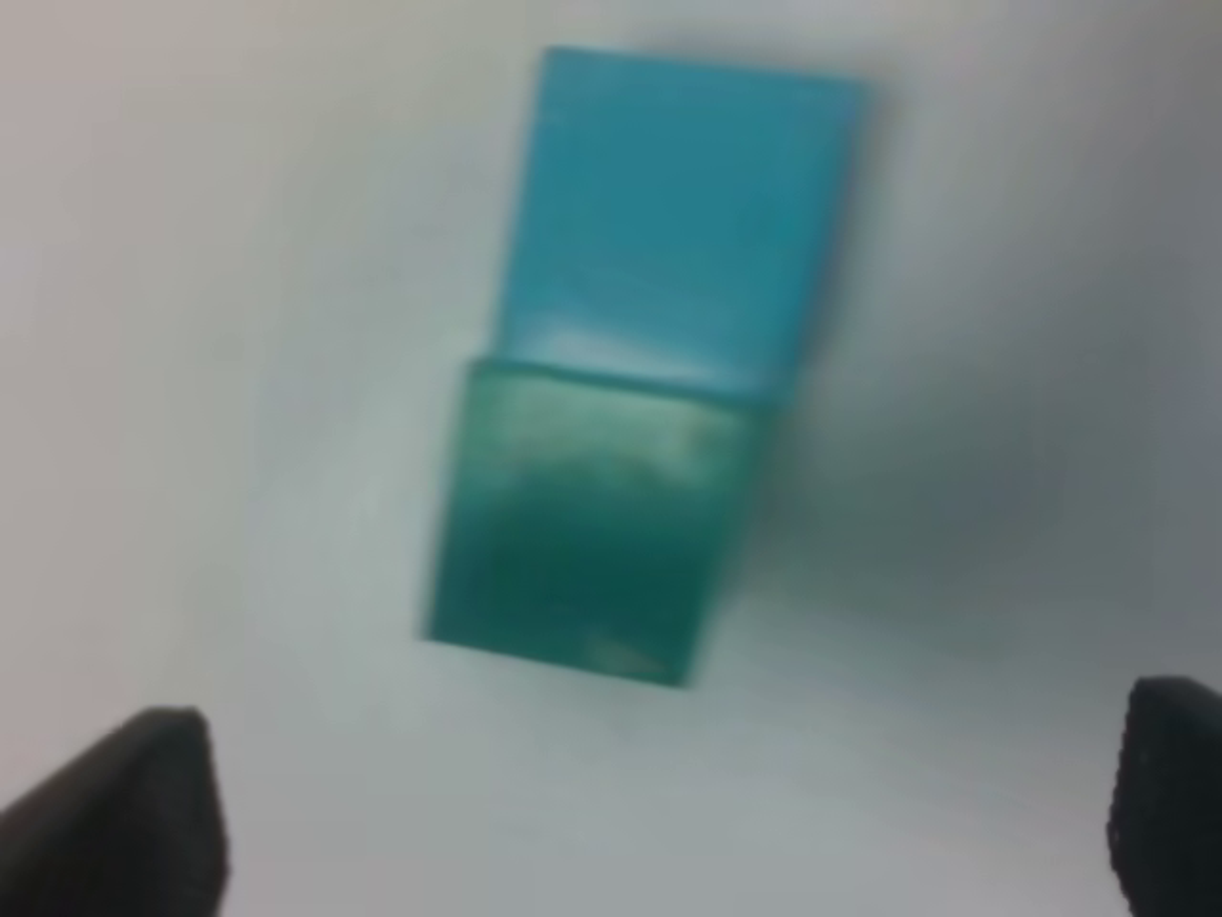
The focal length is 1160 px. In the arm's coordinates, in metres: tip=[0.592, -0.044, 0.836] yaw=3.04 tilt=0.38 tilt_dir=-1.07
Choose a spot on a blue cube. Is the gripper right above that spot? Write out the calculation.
Blue cube: at (680, 203)
Spot straight below the gripper: (684, 658)
Gap right in the picture ≈ -0.001 m
Gap up in the picture ≈ 0.059 m
Picture right, in the arm's axes = (cos(yaw), sin(yaw)) = (cos(3.04), sin(3.04)) = (-0.995, 0.101)
Picture up, in the arm's axes = (-sin(yaw), cos(yaw)) = (-0.101, -0.995)
Move = gap right × picture right + gap up × picture up = -0.001 × (-0.995, 0.101) + 0.059 × (-0.101, -0.995) = (-0.005, -0.059) m
Goal = tip + move = (0.592, -0.044) + (-0.005, -0.059) = (0.587, -0.103) m
Distance to move = √((-0.005)² + (-0.059)²) = 0.059 m
Lined up (within 0.02 m)? 0.059 ≥ 0.02, so no
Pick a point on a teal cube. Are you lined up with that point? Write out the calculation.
Teal cube: at (583, 526)
Spot straight below the gripper: (684, 658)
Gap right in the picture ≈ -0.014 m
Gap up in the picture ≈ 0.018 m
Picture right, in the arm's axes = (cos(yaw), sin(yaw)) = (cos(3.04), sin(3.04)) = (-0.995, 0.101)
Picture up, in the arm's axes = (-sin(yaw), cos(yaw)) = (-0.101, -0.995)
Move = gap right × picture right + gap up × picture up = -0.014 × (-0.995, 0.101) + 0.018 × (-0.101, -0.995) = (0.012, -0.019) m
Goal = tip + move = (0.592, -0.044) + (0.012, -0.019) = (0.604, -0.063) m
Distance to move = √(0.012² + (-0.019)²) = 0.022 m
Lined up (within 0.02 m)? 0.022 ≥ 0.02, so no
